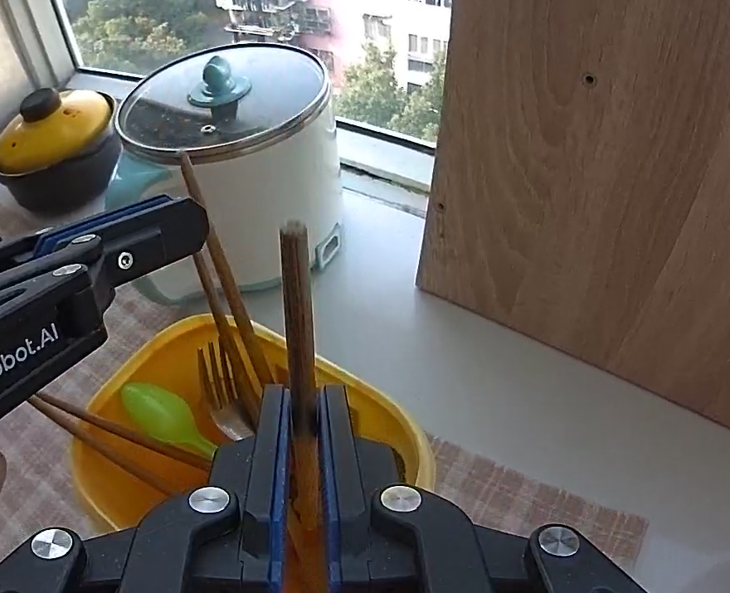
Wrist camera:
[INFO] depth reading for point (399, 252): 45.0 cm.
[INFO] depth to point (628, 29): 22.1 cm.
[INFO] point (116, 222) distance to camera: 13.7 cm.
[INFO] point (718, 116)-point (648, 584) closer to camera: Point (718, 116).
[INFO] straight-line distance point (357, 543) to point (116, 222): 11.3 cm.
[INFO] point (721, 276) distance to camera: 27.2 cm.
